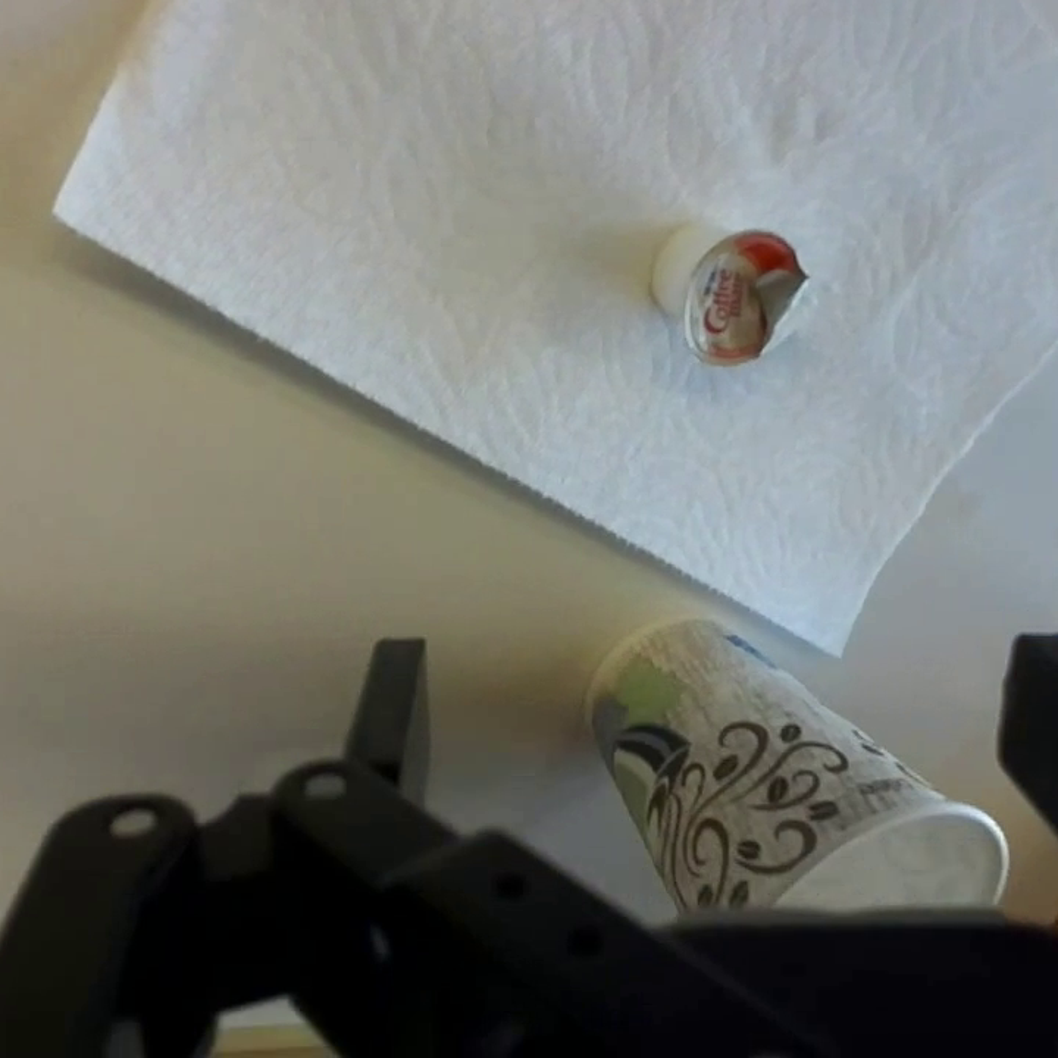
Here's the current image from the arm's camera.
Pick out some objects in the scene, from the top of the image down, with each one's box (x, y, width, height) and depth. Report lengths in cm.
- small creamer cup: [651, 223, 157, 143]; 27.1 cm
- patterned paper cup: [588, 620, 420, 291]; 28.8 cm

